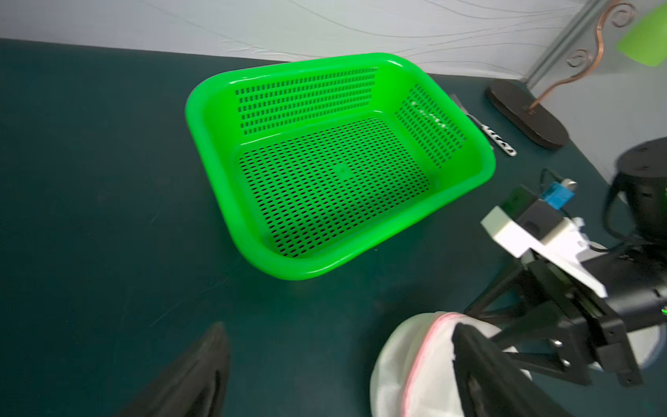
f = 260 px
Depth estimate for the surface at (551, 365), please.
=> about 8.3 inches
Please report the distance between the lens and the surface at (334, 238).
=> about 14.0 inches
Of the two, the surface at (168, 380) and the surface at (250, 0), which one is farther back?
=> the surface at (250, 0)
What is the distance between the camera and the surface at (259, 63)?
=> about 20.0 inches
does the surface at (356, 242) sit further than 6.6 inches away from the lens
Yes or no?
=> yes
Would the surface at (505, 411) be more than 1.1 inches from the camera in this shot? Yes or no?
=> yes
The surface at (250, 0) and the surface at (168, 380): distance?
=> about 20.6 inches
